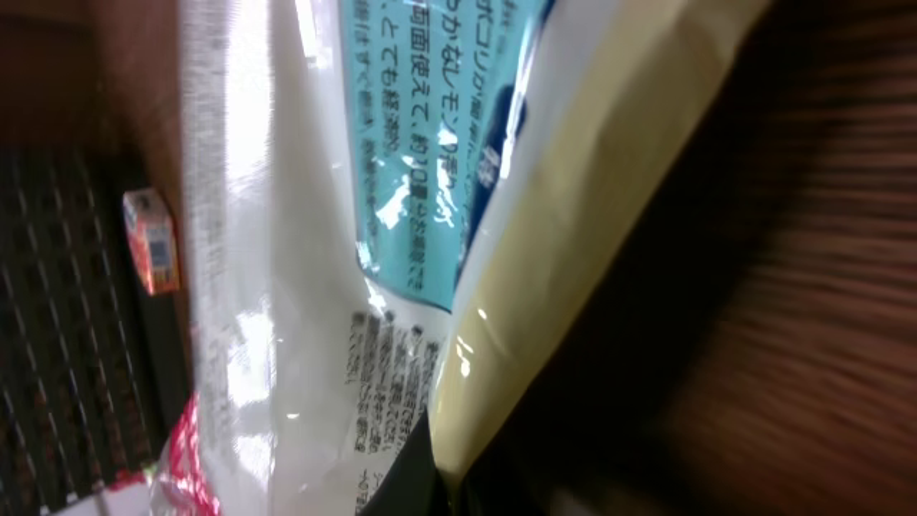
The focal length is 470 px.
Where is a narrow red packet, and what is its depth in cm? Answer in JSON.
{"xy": [148, 221], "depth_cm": 35.6}
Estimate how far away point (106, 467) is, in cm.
47.2
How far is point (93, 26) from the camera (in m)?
0.54
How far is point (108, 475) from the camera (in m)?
0.47
